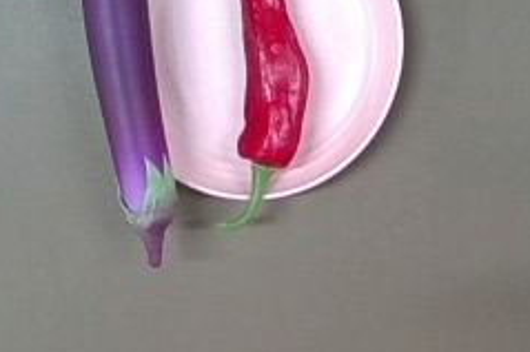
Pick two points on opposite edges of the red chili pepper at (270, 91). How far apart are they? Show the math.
True size ~ 3.8 cm
Endpoints: (247, 90), (306, 94)
Apparent size = sqrt((306 - 247)**2 + (94 - 90)**2) = 59 px
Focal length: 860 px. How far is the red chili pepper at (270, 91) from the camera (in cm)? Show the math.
Distance = focal length * true size / apparent size = 860 * 3.8 / 59 = 55.4 cm
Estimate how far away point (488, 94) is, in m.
0.569
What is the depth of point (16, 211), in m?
0.612
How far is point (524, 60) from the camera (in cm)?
56.2
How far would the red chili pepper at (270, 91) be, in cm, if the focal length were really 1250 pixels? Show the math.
Distance = focal length * true size / apparent size = 1250 * 3.8 / 59 = 80.5 cm
